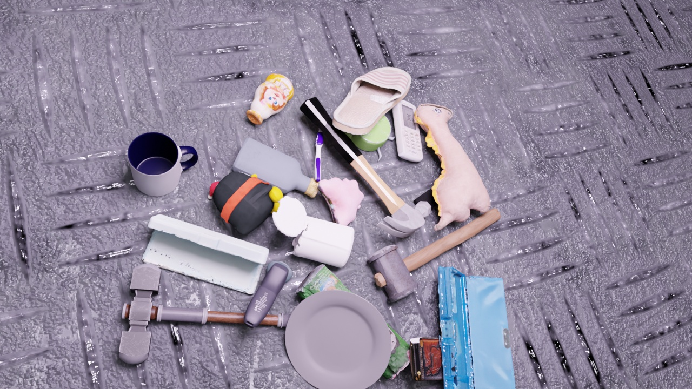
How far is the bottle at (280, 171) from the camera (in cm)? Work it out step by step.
Edge pixels: (238, 153), (318, 190)
Physical size across the line of sight ≈ 16.5 cm
Size in the image = sqrt((318 - 238)^2 + (190 - 153)^2) = 88 px
Focal length ≈ 500 px
Depth = focal length * physical size / size in the image = 500 * 16.5 / 88 = 93.8 cm
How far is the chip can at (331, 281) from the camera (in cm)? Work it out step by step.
Edge pixels: (306, 275), (404, 368)
Physical size across the line of sight ≈ 23.4 cm
Size in the image = sqrt((404 - 306)^2 + (368 - 275)^2) = 135 px
Depth = focal length * physical size / size in the image = 500 * 23.4 / 135 = 86.7 cm
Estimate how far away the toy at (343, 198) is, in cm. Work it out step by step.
Edge pixels: (344, 178), (344, 225)
Physical size across the line of sight ≈ 9.0 cm
Size in the image = 225 - 178 = 47 px
Depth = focal length * physical size / size in the image = 500 * 9.0 / 47 = 95.7 cm
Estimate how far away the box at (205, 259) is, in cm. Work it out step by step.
Edge pixels: (147, 225), (266, 262)
Physical size across the line of sight ≈ 20.9 cm
Size in the image = sqrt((266 - 147)^2 + (262 - 225)^2) = 125 px
Depth = focal length * physical size / size in the image = 500 * 20.9 / 125 = 83.6 cm
